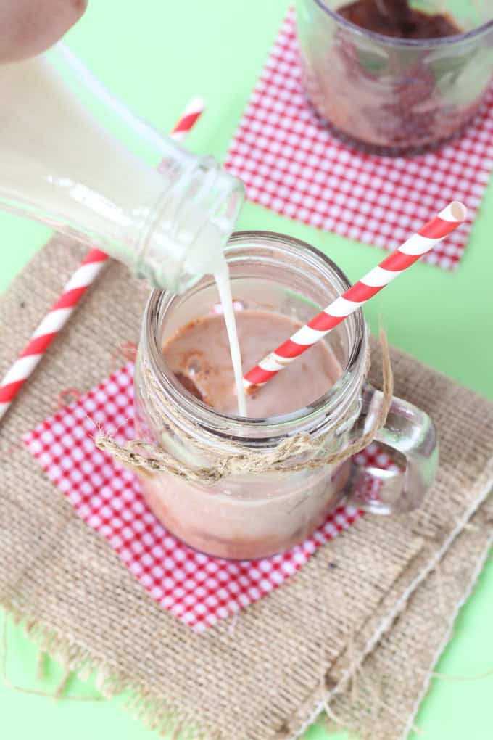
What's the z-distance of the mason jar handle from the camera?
About 54 centimetres
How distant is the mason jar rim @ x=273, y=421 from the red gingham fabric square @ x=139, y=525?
About 14 centimetres
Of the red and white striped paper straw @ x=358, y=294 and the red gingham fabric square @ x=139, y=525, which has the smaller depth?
The red and white striped paper straw
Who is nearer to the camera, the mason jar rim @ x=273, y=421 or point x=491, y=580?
The mason jar rim @ x=273, y=421
